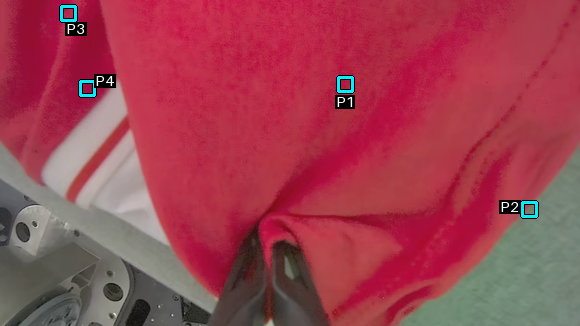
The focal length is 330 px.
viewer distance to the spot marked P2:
9.4 cm
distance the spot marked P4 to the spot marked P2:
13.5 cm
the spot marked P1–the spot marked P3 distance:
8.4 cm
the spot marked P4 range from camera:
9.8 cm
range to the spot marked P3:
9.2 cm
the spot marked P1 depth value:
8.6 cm
